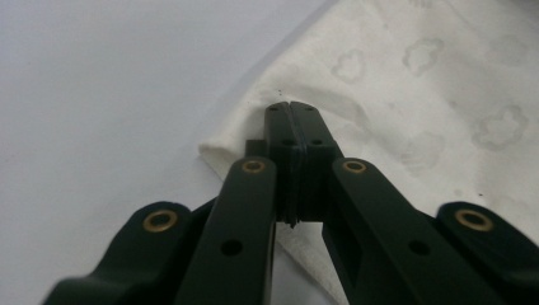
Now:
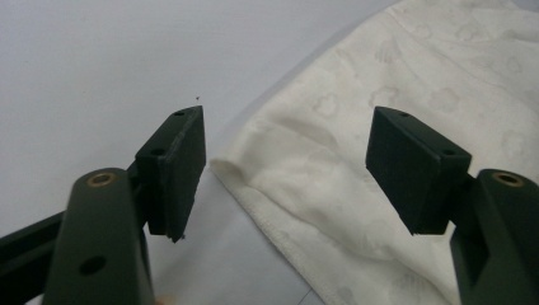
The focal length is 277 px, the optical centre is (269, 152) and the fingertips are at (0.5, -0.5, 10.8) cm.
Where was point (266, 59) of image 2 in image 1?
[267, 10]
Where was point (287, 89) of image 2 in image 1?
[298, 45]
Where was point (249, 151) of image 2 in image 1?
[250, 131]
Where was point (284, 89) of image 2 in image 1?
[293, 45]
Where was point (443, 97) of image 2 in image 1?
[505, 46]
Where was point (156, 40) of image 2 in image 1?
out of view
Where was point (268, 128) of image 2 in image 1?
[275, 100]
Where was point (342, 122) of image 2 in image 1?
[371, 87]
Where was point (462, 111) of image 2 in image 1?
[532, 63]
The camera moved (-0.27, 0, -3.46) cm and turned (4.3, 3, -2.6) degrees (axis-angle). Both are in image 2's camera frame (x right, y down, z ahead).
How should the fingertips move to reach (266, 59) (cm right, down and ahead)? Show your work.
In image 1: (267, 10)
Lens distortion: small
With the camera's turn undone = (267, 10) rotated by (-4.3, -3, 2.6) degrees = (259, 35)
Disparity in y = 35 - 59 = -24 px
Pixels from centre = 35 - 152 = -117 px
Depth = (focal length * move down - pixels from centre * move ahead) / disparity = (277 * 0 - (-117) * (-3.46)) / (-24) = (0 - 404.82) / (-24) = -404.82 / (-24) = 16.9 cm
Right of the camera = (x - centre x) * depth / focal length = (266 - 269) * 16.9 / 277 = -0.2 cm
Down from the camera = (y - centre y) * depth / focal length = (59 - 152) * 16.9 / 277 = -5.7 cm
Offset = (right, down, depth) - fingertips = (-0.2, -5.7, 16.9) - (0.5, -0.5, 10.8) = (-0.7, -5.2, 6.1) cm
Between the fingers? no
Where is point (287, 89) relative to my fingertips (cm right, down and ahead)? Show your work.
In image 1: (298, 45)
Lens distortion: small
With the camera's turn undone = (298, 45) rotated by (-4.3, -3, 2.6) degrees = (287, 70)
Disparity in y = 70 - 89 = -19 px
Pixels from centre = 70 - 152 = -82 px
Depth = (focal length * move down - pixels from centre * move ahead) / disparity = (277 * 0 - (-82) * (-3.46)) / (-19) = (0 - 283.72) / (-19) = -283.72 / (-19) = 14.9 cm
Right of the camera = (x - centre x) * depth / focal length = (287 - 269) * 14.9 / 277 = 1.0 cm
Down from the camera = (y - centre y) * depth / focal length = (89 - 152) * 14.9 / 277 = -3.4 cm
Offset = (right, down, depth) - fingertips = (1.0, -3.4, 14.9) - (0.5, -0.5, 10.8) = (0.5, -2.9, 4.1) cm
Between the fingers? no
